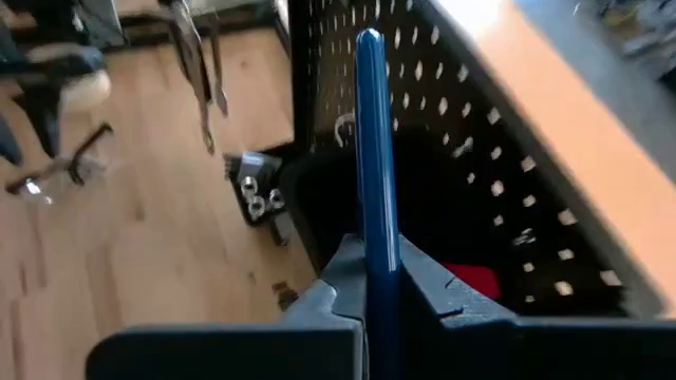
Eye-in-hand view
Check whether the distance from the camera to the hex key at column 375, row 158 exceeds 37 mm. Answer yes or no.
Yes.

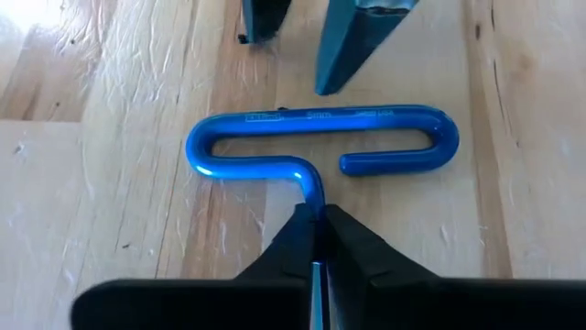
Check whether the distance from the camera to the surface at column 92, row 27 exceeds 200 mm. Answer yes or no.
No.

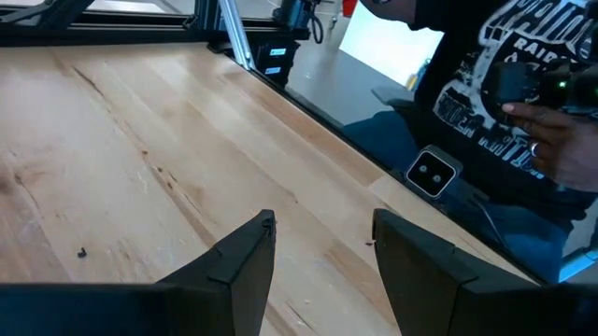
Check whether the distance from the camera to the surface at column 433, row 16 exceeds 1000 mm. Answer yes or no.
No.

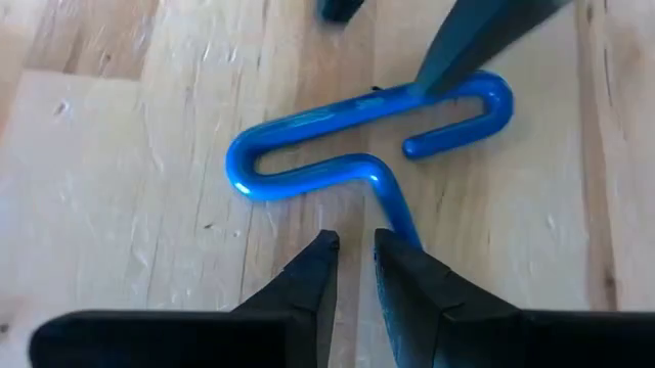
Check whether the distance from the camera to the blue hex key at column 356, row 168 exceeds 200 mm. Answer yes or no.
No.

